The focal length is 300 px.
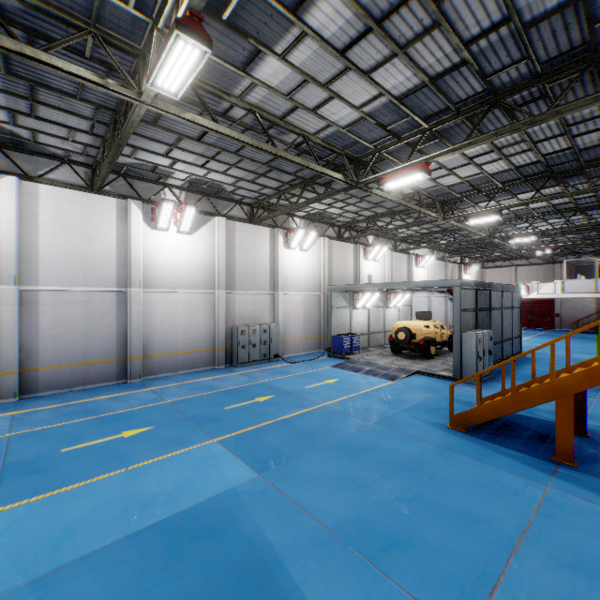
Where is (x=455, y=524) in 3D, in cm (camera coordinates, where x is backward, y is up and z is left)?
(-483, -362, -250)

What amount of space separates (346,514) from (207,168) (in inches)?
503

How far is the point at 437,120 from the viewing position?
929 cm

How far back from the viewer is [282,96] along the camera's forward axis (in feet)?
26.5

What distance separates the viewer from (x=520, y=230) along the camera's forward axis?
2362 centimetres

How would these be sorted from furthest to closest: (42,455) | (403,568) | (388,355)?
(388,355) > (42,455) > (403,568)

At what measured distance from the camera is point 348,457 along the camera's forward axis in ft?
22.5

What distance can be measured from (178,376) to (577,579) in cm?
1392

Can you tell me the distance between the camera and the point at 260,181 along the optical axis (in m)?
14.1

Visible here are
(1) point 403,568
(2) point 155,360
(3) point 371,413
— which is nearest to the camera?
(1) point 403,568

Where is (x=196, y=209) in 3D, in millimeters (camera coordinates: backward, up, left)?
(-14133, 4262, 4880)

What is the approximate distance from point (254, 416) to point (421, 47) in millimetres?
10406

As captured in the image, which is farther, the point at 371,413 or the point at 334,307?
the point at 334,307

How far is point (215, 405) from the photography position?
1029cm

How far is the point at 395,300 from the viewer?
22.6 metres

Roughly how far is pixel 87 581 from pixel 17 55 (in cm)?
849

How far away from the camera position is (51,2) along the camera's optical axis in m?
5.61

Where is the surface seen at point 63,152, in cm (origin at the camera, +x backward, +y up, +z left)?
(-1131, 557, 893)

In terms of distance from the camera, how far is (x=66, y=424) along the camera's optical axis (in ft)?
28.7

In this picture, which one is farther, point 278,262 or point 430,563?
point 278,262

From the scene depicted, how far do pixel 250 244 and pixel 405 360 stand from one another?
11015mm

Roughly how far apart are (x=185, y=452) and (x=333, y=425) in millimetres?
4001

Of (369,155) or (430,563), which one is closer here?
(430,563)
